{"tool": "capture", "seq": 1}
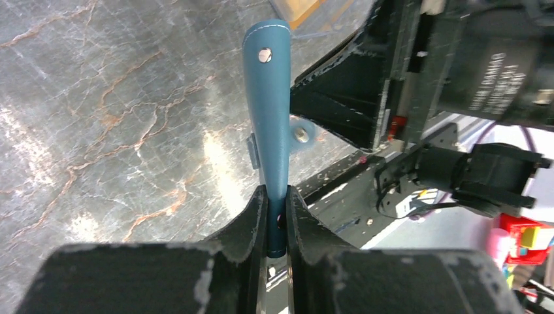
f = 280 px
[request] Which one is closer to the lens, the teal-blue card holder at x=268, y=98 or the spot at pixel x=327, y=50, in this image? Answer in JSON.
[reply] {"result": "teal-blue card holder at x=268, y=98"}
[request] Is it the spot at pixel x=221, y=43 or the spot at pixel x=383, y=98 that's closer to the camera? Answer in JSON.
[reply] {"result": "spot at pixel x=383, y=98"}
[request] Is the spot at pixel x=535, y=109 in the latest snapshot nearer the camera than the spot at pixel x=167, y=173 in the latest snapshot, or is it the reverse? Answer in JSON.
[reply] {"result": "spot at pixel x=535, y=109 in the latest snapshot"}
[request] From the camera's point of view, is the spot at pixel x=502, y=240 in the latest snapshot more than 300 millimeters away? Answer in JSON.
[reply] {"result": true}
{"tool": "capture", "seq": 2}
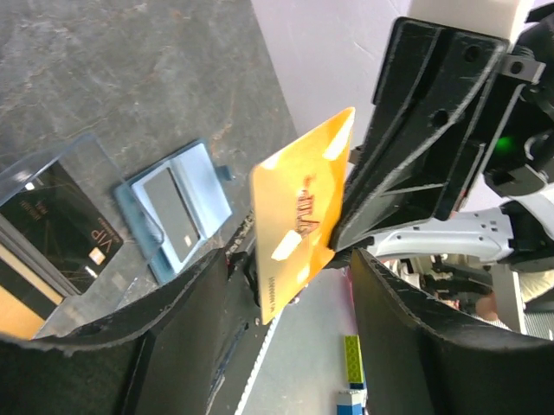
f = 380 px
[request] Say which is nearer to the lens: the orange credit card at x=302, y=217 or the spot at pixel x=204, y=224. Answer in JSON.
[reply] {"result": "orange credit card at x=302, y=217"}
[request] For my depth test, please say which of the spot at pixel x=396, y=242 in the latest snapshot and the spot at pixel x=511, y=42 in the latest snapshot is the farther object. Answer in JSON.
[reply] {"result": "spot at pixel x=396, y=242 in the latest snapshot"}
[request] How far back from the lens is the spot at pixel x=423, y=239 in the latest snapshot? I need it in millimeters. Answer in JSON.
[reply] {"result_mm": 487}
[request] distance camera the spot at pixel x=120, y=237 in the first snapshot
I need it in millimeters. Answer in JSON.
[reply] {"result_mm": 240}
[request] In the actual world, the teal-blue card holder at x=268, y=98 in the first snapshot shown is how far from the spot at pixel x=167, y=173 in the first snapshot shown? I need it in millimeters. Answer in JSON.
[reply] {"result_mm": 163}
